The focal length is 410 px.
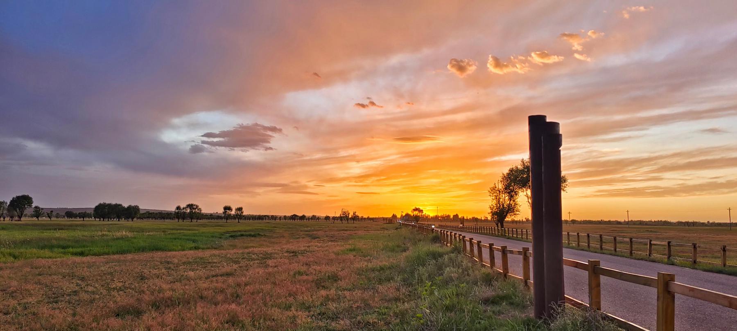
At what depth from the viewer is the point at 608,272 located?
20.0 ft

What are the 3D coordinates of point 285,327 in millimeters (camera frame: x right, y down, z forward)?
(-1870, 3653, 9188)

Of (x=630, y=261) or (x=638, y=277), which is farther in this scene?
(x=630, y=261)

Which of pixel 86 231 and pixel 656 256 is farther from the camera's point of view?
pixel 86 231

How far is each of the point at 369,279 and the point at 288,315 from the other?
18.1 feet

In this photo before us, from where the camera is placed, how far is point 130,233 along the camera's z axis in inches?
2109

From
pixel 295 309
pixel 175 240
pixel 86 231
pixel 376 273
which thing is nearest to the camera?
pixel 295 309

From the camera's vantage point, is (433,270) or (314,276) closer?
(433,270)

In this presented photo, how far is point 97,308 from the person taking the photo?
1195 centimetres

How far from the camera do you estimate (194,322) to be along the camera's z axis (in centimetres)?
988

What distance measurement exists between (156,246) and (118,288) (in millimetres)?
24519

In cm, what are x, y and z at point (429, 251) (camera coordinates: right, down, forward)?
(273, 386, 1823)

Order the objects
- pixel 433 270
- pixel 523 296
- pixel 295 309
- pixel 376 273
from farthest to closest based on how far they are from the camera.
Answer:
pixel 376 273, pixel 433 270, pixel 295 309, pixel 523 296

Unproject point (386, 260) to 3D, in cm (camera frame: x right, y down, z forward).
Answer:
(91, 487, 2092)

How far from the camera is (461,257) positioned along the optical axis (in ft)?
49.2

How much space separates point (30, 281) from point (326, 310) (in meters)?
15.0

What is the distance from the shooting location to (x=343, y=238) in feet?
158

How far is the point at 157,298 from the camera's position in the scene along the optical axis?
42.5 feet

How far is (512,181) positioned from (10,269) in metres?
56.8

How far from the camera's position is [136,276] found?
18656 mm

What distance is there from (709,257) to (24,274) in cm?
3506

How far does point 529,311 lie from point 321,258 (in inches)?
668

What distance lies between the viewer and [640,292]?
10461mm
